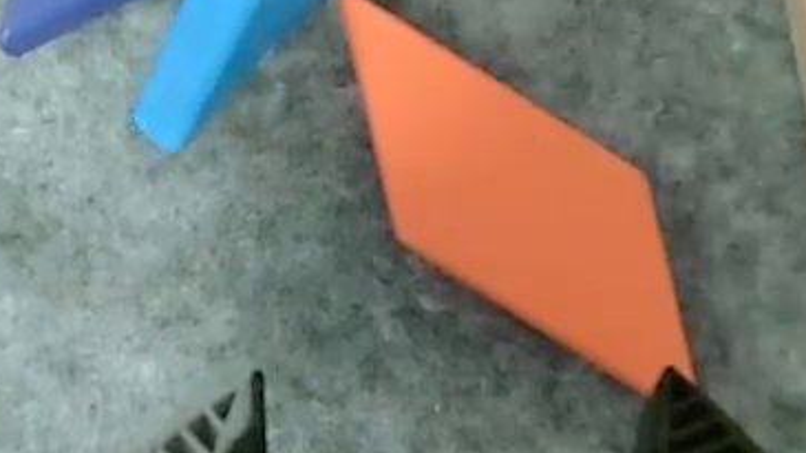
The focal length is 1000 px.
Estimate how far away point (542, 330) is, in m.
0.138
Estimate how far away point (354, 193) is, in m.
0.145
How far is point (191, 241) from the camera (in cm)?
14.6
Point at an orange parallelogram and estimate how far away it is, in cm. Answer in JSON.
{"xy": [502, 193], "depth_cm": 13.5}
